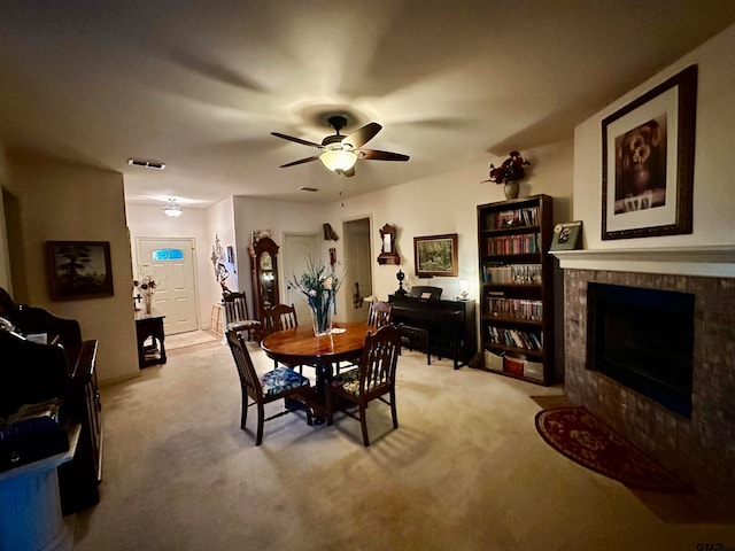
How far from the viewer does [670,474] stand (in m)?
1.92

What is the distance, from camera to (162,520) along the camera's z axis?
5.60 ft

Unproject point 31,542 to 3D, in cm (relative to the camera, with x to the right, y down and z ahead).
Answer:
(-154, 122, 141)

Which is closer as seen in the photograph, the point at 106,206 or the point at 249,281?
the point at 106,206

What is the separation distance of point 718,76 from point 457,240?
2.63 metres

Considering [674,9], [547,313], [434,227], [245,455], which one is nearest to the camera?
[674,9]

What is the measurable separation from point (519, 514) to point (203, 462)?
2063 millimetres

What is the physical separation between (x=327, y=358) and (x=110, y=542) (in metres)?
1.46

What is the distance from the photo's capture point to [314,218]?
615 cm

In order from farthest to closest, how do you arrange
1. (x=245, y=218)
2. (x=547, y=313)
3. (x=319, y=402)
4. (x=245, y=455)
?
(x=245, y=218), (x=547, y=313), (x=319, y=402), (x=245, y=455)

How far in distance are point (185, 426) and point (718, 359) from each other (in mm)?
3765

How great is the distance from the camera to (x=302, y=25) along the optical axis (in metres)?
1.50

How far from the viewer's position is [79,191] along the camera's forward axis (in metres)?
3.47

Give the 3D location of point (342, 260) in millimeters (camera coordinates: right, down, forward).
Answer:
(-483, -303, 5996)

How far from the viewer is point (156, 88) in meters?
1.98

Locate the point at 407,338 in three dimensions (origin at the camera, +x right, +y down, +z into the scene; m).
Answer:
(0.61, 0.96, 4.69)

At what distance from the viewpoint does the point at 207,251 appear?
21.5 feet

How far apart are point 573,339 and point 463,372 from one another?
1.25 meters

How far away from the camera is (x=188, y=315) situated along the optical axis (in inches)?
251

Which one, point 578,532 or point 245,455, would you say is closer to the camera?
point 578,532

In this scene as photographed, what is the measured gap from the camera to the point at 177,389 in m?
3.45

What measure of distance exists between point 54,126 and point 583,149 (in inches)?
175

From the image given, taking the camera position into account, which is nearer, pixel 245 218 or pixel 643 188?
pixel 643 188
